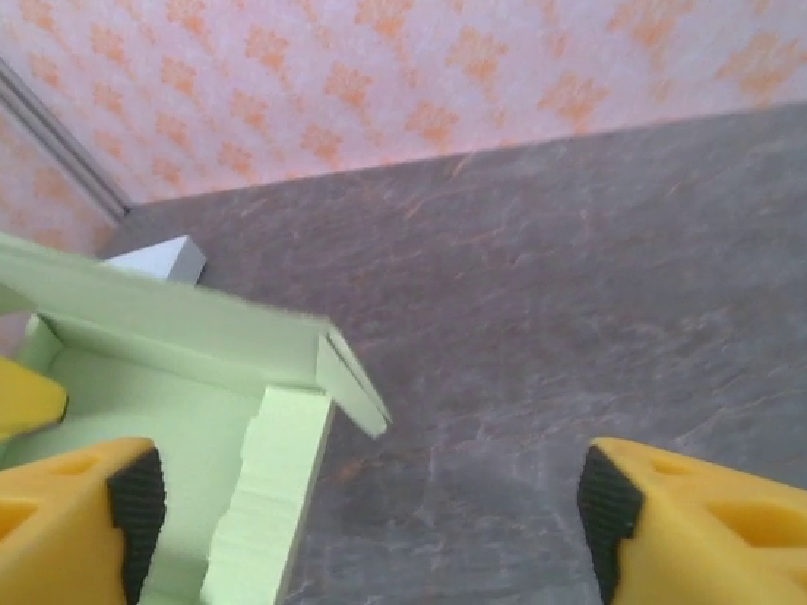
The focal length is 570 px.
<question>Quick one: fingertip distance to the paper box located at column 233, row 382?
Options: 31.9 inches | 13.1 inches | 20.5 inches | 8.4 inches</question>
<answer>8.4 inches</answer>
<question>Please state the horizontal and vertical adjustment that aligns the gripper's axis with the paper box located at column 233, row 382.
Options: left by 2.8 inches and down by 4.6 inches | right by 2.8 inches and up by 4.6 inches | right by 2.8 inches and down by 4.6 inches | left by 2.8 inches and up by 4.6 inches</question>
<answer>left by 2.8 inches and down by 4.6 inches</answer>
